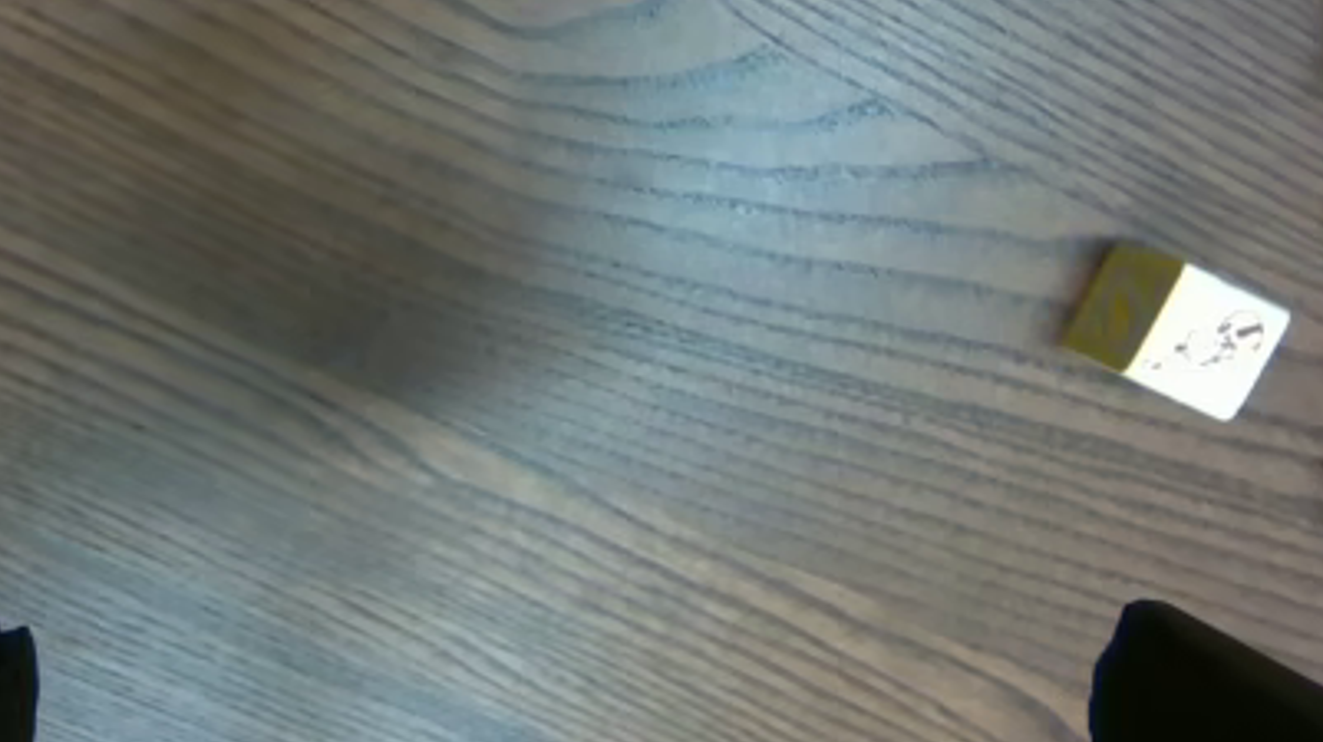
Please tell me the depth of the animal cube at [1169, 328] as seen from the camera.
It's roughly 25.0 centimetres from the lens.

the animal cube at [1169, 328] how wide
I'd say 2.9 centimetres.

